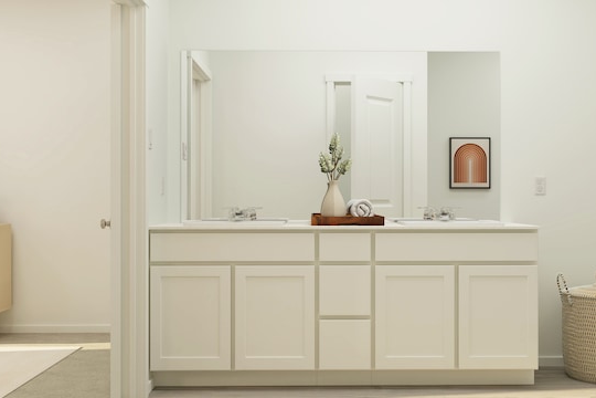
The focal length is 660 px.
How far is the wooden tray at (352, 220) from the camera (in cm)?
326.2
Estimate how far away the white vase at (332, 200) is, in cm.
343.4
